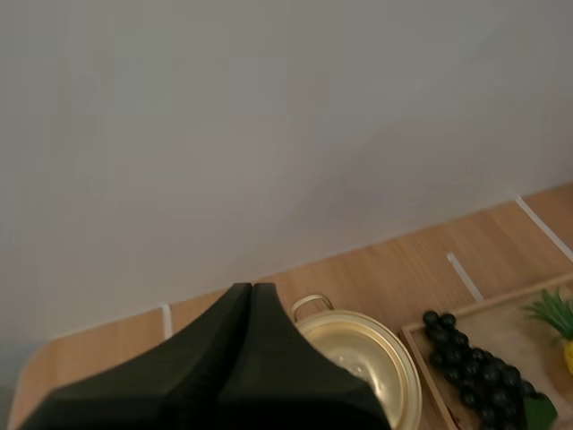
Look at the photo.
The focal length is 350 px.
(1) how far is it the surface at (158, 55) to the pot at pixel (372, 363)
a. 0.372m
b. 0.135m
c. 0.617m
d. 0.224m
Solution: a
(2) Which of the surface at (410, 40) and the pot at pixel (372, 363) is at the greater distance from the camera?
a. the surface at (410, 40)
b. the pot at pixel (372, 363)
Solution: b
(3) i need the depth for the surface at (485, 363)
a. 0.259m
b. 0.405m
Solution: b
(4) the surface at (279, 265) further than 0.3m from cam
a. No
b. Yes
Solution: b
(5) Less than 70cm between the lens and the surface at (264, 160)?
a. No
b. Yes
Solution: b
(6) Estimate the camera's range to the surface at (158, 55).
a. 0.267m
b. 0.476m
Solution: a
